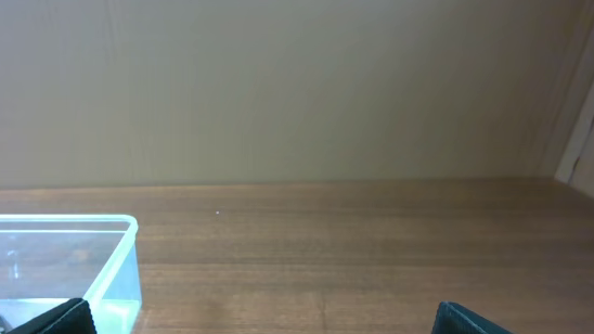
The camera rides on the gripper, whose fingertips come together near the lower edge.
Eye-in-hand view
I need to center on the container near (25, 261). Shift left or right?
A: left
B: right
A: left
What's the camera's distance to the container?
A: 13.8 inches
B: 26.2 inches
A: 13.8 inches
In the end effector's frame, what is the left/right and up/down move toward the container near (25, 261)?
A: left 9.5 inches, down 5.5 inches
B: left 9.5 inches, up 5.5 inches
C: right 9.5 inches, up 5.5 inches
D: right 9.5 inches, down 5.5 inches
A: left 9.5 inches, down 5.5 inches
